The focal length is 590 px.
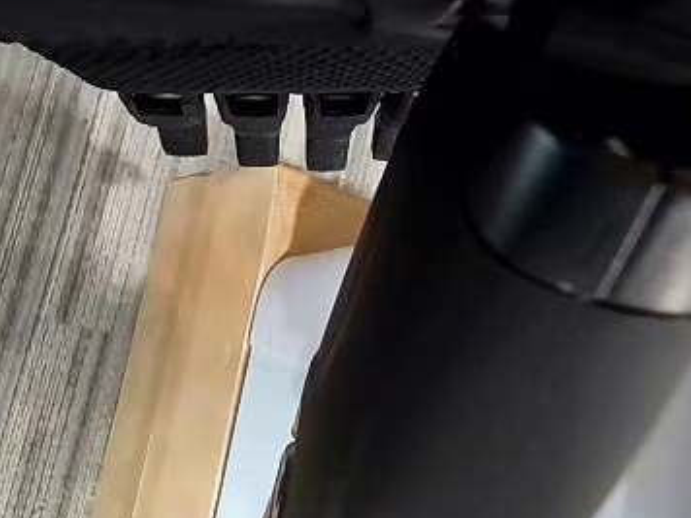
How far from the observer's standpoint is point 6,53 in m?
0.462

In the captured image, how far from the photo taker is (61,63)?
0.080 metres

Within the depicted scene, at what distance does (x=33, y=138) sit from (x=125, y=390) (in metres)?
0.239

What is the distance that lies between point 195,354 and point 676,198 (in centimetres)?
45.7

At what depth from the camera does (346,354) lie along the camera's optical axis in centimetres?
7.8

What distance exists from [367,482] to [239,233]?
401 mm

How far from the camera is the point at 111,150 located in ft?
1.722

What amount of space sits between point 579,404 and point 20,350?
51.1 centimetres

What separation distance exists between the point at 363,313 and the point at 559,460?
0.091ft

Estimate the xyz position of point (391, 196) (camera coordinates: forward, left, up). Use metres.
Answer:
(0.070, -0.005, 0.007)

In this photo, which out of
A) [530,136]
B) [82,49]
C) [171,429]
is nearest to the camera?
[530,136]

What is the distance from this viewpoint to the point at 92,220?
0.514m

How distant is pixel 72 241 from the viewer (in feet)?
1.651

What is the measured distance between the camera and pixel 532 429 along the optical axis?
0.070m

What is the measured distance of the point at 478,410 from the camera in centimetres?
6.9

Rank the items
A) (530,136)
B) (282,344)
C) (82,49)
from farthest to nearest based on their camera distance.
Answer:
(282,344) > (82,49) > (530,136)

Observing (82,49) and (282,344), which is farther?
(282,344)

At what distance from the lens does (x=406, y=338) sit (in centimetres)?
7.0

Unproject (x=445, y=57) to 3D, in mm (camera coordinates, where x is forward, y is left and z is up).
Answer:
(64, -11, 22)

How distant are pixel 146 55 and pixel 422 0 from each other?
0.139ft

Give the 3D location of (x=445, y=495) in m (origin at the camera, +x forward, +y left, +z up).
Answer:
(0.077, -0.012, -0.029)

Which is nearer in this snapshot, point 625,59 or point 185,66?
point 625,59

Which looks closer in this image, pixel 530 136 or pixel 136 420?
pixel 530 136
